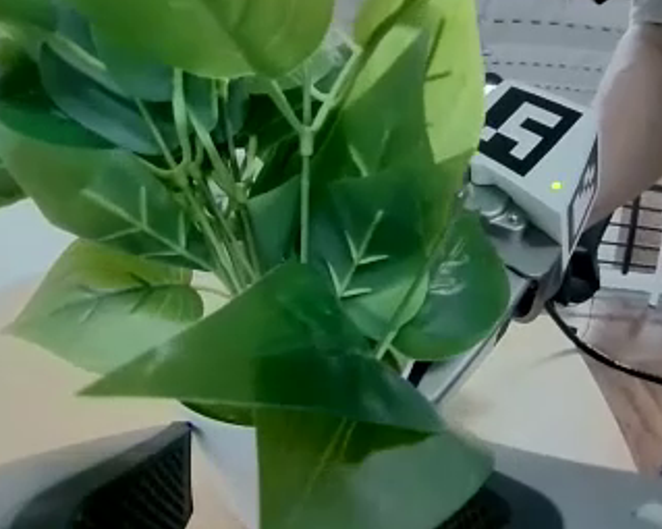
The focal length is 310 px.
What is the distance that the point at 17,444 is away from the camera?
0.148m

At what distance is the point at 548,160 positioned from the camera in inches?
5.39

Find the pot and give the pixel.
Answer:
(223,476)

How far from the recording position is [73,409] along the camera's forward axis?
0.199 metres

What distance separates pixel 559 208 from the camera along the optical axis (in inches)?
5.02

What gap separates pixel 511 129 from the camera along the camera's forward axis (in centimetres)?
15.0

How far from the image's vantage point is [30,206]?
21.33 inches

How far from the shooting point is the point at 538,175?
136 millimetres
